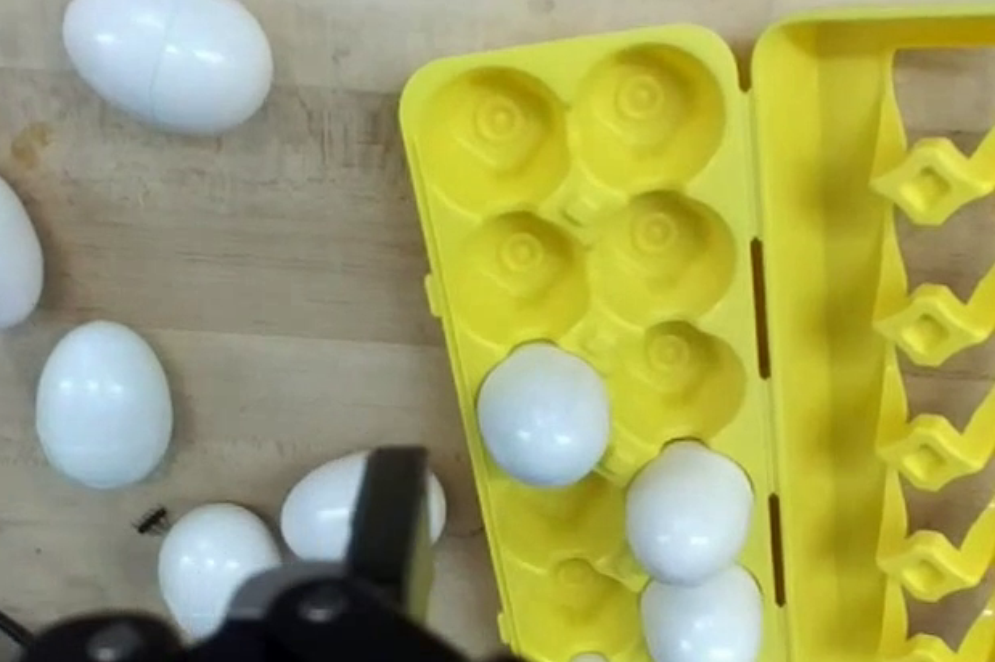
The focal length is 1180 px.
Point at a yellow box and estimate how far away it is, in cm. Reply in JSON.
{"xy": [661, 206], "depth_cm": 39.4}
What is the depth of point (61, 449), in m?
0.40
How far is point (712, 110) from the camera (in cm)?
36.5
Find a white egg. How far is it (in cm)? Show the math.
Location: (105, 396)
Edge pixels: (104, 322), (104, 487)
Size in the image = 487 - 322 = 165 px
True size ≈ 5.8 cm
Distance = focal length × true size / size in the image = 1180 × 5.8 / 165 = 41.5 cm
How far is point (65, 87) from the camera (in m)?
0.39
